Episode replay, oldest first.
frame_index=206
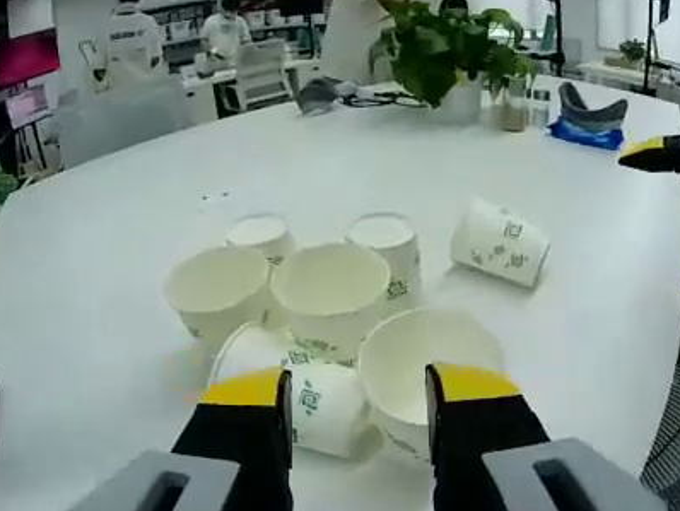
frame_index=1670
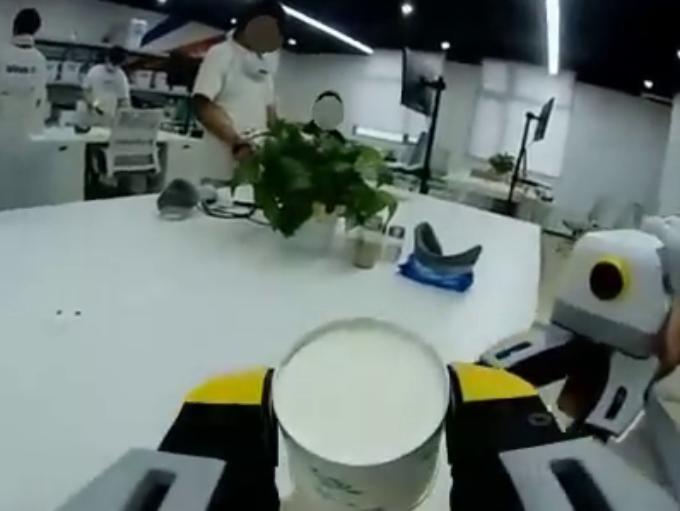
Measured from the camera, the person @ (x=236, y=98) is 1482 mm away.
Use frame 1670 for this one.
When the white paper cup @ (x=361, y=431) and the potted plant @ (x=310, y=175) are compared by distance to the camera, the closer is the white paper cup.
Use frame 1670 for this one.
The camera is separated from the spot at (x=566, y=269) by 193 mm.
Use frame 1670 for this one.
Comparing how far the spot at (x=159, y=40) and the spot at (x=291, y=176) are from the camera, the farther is the spot at (x=159, y=40).
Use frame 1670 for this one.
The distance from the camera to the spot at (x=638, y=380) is 140 mm.
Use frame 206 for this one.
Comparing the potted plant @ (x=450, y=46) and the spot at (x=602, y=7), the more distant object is the spot at (x=602, y=7).
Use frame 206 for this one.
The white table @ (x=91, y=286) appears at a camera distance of 373 mm.
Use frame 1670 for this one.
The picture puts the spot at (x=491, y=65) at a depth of 4863 mm.
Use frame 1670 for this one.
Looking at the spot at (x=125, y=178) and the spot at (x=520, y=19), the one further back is the spot at (x=520, y=19).
